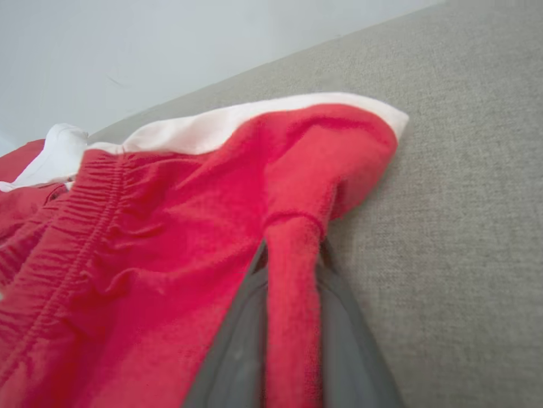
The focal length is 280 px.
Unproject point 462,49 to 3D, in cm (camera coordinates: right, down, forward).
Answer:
(10.8, -8.8, 14.2)

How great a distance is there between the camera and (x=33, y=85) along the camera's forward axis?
66.0 cm

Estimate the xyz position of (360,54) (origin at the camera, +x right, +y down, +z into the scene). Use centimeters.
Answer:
(6.6, -11.2, 19.9)

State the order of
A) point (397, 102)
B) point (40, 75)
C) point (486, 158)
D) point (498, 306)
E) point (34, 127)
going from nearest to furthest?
point (498, 306) < point (486, 158) < point (397, 102) < point (40, 75) < point (34, 127)

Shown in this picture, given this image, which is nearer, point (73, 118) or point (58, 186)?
point (58, 186)

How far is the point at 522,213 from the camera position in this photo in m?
0.077

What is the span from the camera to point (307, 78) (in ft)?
0.690

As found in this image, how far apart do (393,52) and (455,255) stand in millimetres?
155

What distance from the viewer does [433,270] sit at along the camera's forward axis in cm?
8.2

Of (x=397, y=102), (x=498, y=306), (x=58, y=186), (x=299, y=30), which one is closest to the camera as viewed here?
(x=498, y=306)

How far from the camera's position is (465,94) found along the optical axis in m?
0.119

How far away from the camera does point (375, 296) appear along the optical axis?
8.6cm

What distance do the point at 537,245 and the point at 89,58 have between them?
2.339 ft

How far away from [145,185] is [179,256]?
0.036 meters

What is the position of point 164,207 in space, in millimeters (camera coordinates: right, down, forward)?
(-47, 2, 130)

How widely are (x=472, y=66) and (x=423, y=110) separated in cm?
4.1

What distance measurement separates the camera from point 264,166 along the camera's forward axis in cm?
11.7

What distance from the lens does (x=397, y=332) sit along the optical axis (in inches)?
3.06

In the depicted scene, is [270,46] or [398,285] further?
[270,46]

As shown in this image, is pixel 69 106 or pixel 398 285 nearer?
pixel 398 285

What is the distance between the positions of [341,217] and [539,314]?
6.7cm

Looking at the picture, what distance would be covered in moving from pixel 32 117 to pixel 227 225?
89.4cm

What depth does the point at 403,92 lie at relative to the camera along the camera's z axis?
0.141 meters
